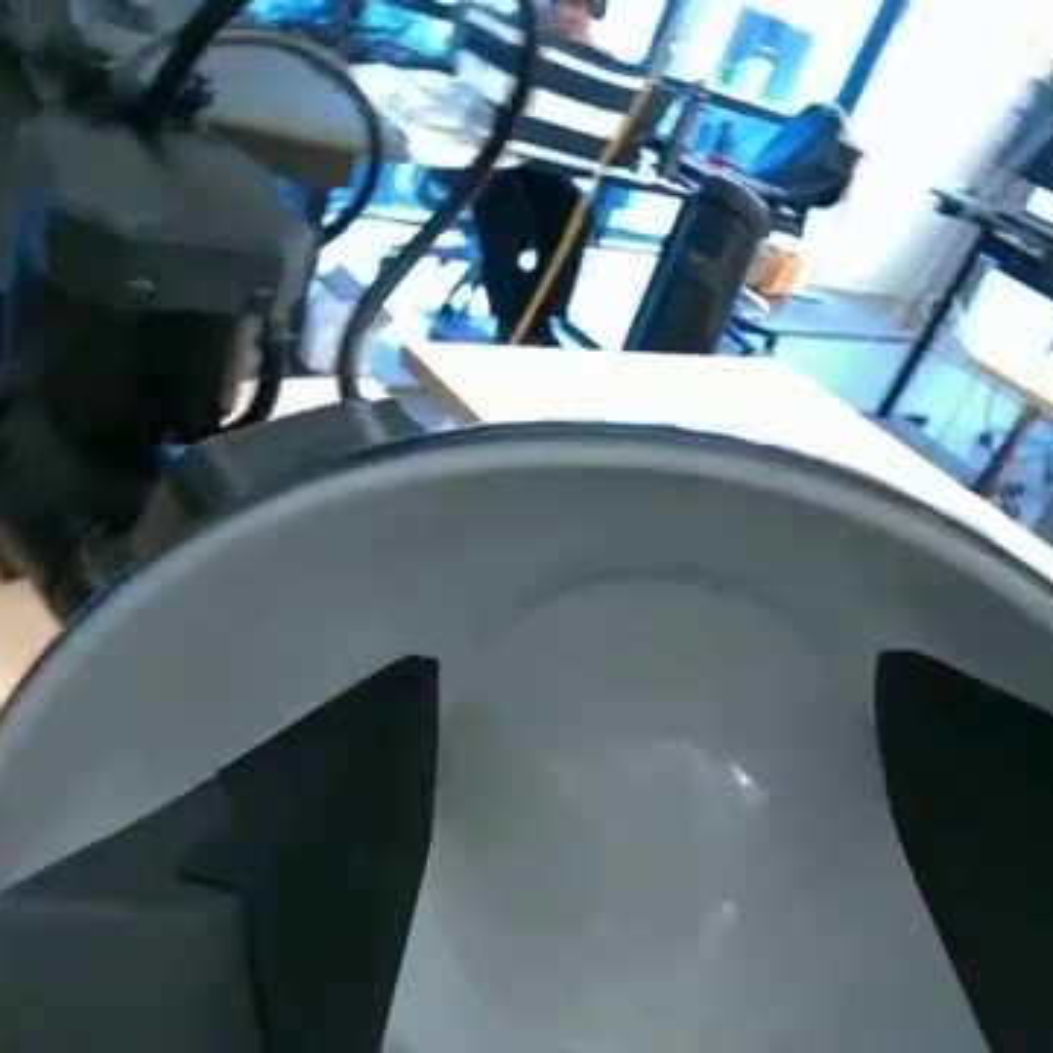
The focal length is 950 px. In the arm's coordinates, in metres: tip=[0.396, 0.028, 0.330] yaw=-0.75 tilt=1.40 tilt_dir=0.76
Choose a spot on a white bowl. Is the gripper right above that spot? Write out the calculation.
White bowl: pixel (644, 688)
Going straight down, the gripper lands at: (599, 827)
Offset right in the picture ≈ 0.000 m
Offset up in the picture ≈ 0.006 m
Picture right, in the arm's axes = (cos(yaw), sin(yaw)) = (cos(-0.75), sin(-0.75)) = (0.732, -0.682)
Picture up, in the arm's axes = (-sin(yaw), cos(yaw)) = (0.682, 0.732)
Move = offset right × picture right + offset up × picture up = 0.000 × (0.732, -0.682) + 0.006 × (0.682, 0.732) = (0.004, 0.004) m
Goal = tip + move = (0.396, 0.028) + (0.004, 0.004) = (0.400, 0.032) m
Length of the move = √(0.004² + 0.004²) = 0.006 m
Lined up (within 0.02 m)? 0.006 < 0.02, so yes
